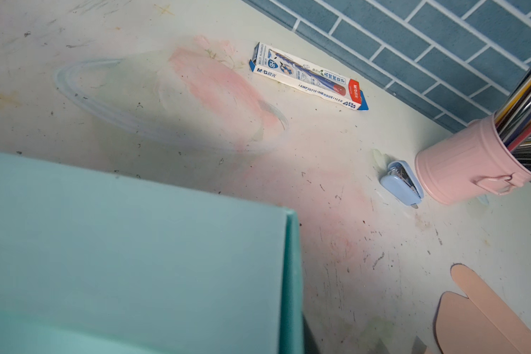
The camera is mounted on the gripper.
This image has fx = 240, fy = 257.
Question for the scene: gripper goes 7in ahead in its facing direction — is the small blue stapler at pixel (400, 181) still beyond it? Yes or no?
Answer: Yes
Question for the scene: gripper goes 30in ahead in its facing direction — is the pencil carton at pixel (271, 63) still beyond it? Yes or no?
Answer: No
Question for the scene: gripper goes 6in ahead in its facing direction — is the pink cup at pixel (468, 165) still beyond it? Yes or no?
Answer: Yes
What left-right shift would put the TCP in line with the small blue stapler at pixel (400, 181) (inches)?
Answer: 7.8 right
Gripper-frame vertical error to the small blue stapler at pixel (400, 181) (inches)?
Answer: 3.6 down
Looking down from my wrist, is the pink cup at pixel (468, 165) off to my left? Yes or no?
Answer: No
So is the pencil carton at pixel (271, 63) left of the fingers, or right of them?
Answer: right
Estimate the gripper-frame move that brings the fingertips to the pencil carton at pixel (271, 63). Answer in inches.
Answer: 0.9 right, then 1.7 up, then 12.7 forward
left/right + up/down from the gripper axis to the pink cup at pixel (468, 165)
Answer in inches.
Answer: 11.3 right, then 2.6 down
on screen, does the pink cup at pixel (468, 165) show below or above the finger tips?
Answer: Above
